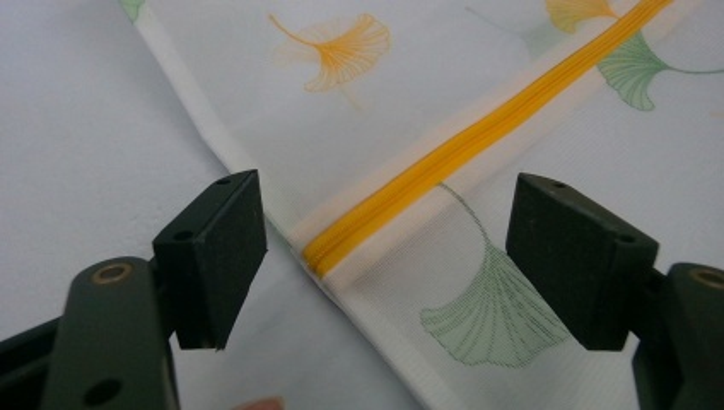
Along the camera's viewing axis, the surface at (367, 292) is 12 centimetres out.
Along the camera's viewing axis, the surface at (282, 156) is 15 centimetres out.
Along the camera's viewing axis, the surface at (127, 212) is 14 centimetres out.
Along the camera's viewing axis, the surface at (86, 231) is 14 centimetres out.
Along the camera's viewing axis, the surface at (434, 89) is 17 centimetres out.
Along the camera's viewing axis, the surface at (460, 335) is 12 centimetres out.
